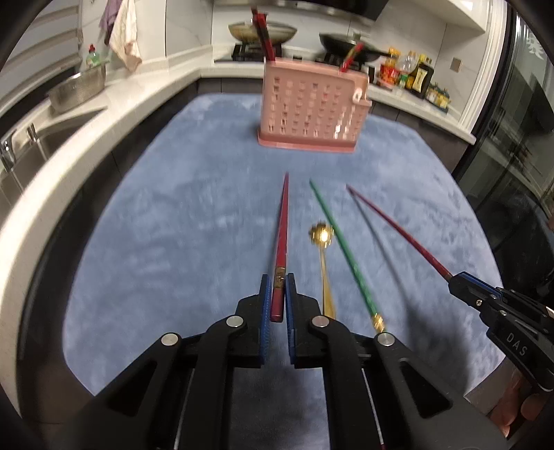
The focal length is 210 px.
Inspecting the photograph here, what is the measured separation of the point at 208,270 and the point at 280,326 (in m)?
0.09

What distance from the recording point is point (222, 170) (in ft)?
0.98

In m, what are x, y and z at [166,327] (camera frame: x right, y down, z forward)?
(-0.104, 0.097, 0.163)

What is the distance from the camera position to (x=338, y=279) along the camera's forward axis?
21.5cm

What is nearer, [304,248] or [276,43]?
[304,248]

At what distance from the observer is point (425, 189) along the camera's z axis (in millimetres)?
342

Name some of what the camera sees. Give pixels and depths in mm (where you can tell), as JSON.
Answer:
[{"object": "gold spoon", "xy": [323, 256], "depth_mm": 231}, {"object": "blue mat", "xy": [172, 215], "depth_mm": 241}, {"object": "green chopstick", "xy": [346, 249], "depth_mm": 237}, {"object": "steel bowl", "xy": [78, 90]}, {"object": "sink", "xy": [20, 155]}, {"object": "dark red chopstick", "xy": [282, 238]}]

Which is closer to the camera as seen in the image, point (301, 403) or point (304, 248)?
point (301, 403)

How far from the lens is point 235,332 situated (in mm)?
70

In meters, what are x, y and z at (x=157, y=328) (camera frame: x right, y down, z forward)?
(-0.113, 0.098, 0.161)

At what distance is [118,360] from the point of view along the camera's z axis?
13.1 cm

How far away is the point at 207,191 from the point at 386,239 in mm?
246

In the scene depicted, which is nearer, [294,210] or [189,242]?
[189,242]

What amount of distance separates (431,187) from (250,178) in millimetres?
361

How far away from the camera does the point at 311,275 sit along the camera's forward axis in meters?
0.21

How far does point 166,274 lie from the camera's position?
195 mm

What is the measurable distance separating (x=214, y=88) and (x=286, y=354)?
829 mm

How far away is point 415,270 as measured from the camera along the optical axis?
0.750 feet
